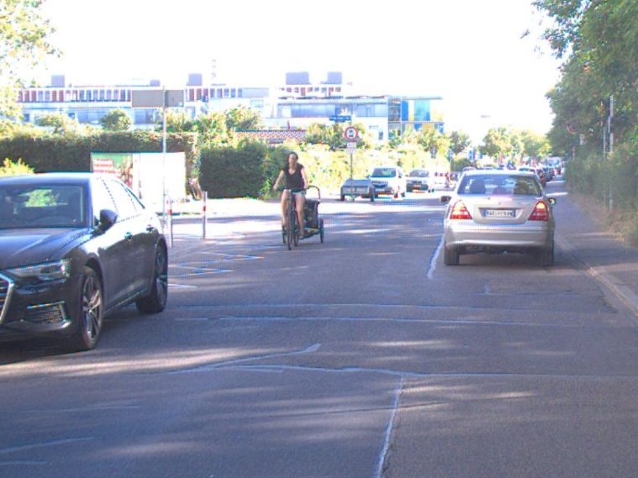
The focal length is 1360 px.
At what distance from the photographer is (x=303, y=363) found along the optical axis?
1076 centimetres

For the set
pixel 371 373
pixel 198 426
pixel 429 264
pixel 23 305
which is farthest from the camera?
pixel 429 264

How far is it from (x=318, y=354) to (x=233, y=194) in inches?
1840

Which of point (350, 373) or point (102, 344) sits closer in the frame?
point (350, 373)

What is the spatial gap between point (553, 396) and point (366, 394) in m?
1.26

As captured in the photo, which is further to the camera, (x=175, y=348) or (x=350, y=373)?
(x=175, y=348)

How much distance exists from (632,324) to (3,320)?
594 centimetres

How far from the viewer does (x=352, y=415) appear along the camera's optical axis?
848 centimetres

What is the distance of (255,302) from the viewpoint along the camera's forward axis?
15.6 m

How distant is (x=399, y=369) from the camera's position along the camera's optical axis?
10445 millimetres

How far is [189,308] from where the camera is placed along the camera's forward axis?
15.1m

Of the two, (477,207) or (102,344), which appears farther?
(477,207)

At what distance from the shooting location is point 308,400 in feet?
29.4

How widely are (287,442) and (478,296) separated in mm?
8417

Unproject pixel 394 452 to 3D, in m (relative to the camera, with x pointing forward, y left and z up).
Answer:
(7.32, -0.41, -1.08)

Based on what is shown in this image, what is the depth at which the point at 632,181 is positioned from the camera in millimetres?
30879

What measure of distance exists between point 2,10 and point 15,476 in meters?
41.8

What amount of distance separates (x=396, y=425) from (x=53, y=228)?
5095mm

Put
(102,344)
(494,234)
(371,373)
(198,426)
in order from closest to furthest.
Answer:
(198,426), (371,373), (102,344), (494,234)

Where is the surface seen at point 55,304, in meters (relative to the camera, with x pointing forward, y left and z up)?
(11.23, 2.09, -0.49)

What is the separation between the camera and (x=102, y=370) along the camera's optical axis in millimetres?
10672

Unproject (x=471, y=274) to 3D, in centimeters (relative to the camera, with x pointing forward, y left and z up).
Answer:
(1906, -213, -48)

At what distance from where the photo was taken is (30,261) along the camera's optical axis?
11275 millimetres
